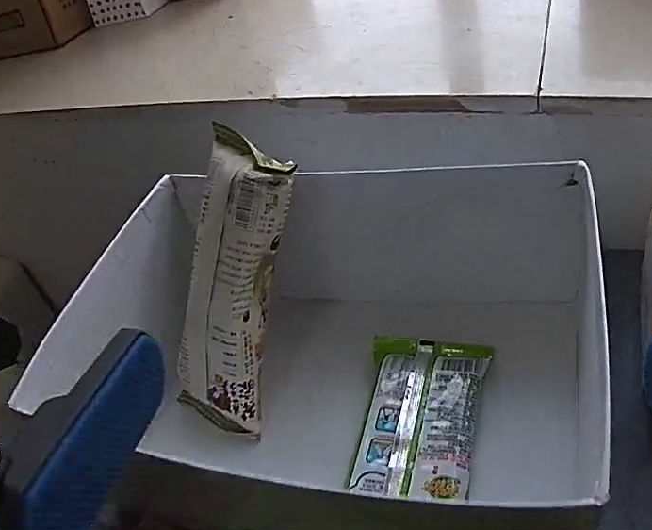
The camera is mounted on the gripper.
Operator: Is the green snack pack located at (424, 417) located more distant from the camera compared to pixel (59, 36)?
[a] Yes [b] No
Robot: [b]
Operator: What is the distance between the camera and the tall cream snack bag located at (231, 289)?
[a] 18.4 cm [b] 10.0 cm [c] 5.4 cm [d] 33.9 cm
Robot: [d]
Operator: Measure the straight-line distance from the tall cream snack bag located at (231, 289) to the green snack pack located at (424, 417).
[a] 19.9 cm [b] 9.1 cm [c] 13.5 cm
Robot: [c]
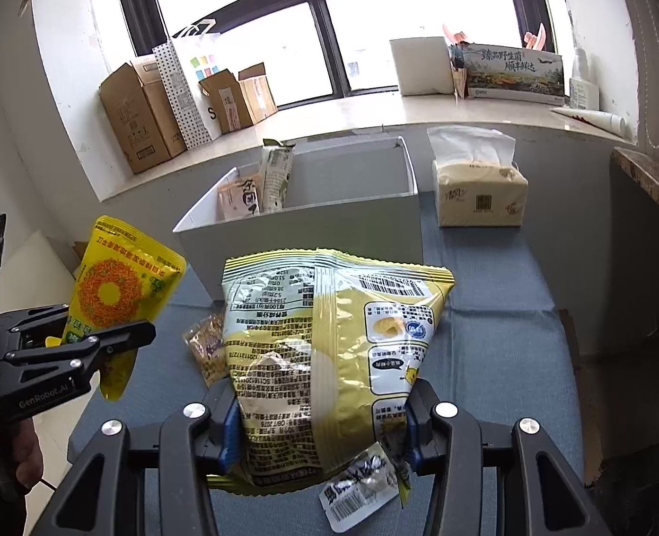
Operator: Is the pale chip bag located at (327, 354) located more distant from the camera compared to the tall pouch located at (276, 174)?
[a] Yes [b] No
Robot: [b]
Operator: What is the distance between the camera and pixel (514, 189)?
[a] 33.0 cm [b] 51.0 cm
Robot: [a]
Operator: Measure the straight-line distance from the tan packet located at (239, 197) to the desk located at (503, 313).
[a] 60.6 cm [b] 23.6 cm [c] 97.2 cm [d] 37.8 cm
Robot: [d]
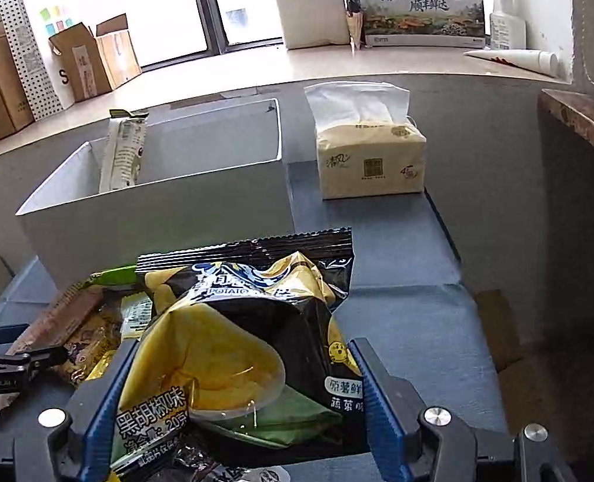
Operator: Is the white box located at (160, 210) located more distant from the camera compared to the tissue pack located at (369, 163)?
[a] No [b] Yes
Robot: [a]
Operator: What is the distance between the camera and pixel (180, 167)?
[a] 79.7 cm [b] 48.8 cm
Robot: [b]
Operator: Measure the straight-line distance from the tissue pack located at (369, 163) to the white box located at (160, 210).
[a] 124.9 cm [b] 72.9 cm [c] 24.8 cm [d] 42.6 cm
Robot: [c]
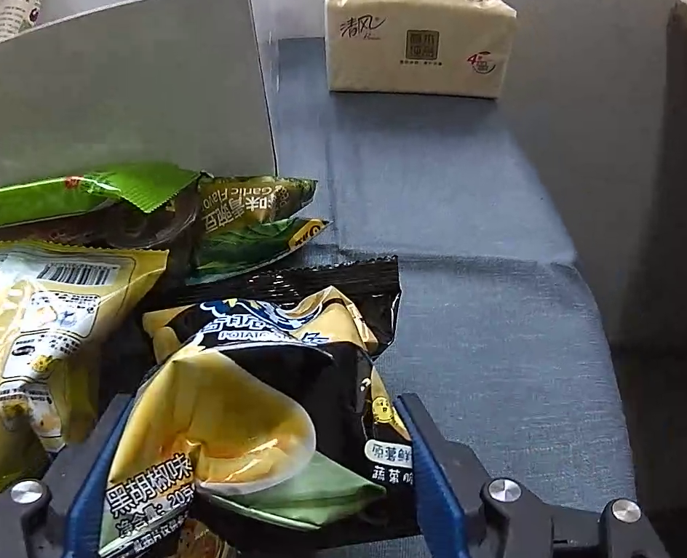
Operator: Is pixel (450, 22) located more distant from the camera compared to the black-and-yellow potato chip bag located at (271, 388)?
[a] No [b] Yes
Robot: [b]
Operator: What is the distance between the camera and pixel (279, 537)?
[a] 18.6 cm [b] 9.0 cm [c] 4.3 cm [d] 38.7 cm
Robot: [b]
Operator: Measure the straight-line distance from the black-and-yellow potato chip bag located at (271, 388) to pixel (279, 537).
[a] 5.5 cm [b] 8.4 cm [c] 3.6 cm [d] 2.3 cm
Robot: [c]
